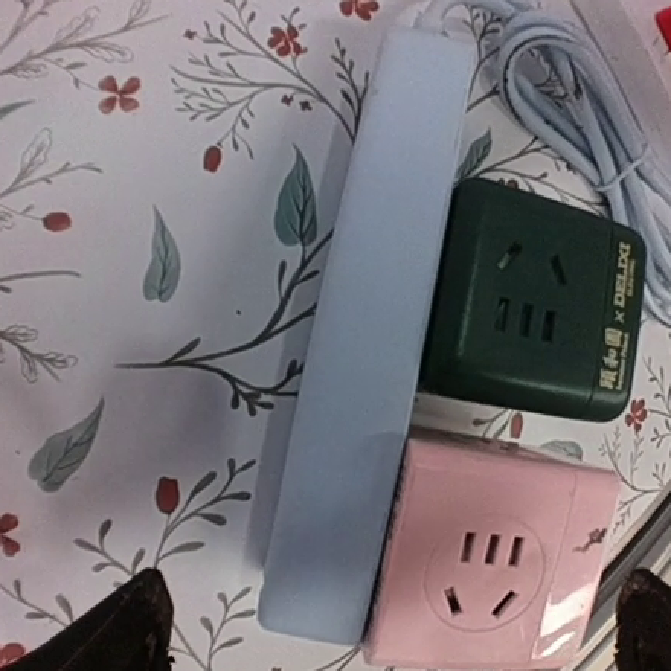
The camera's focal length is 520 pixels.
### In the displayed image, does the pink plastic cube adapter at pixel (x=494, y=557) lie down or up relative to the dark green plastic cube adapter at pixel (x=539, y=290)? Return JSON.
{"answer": "down"}

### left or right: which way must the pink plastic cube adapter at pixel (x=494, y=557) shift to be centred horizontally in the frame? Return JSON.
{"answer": "left"}

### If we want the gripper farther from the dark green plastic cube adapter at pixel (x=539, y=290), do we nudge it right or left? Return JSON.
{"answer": "left"}

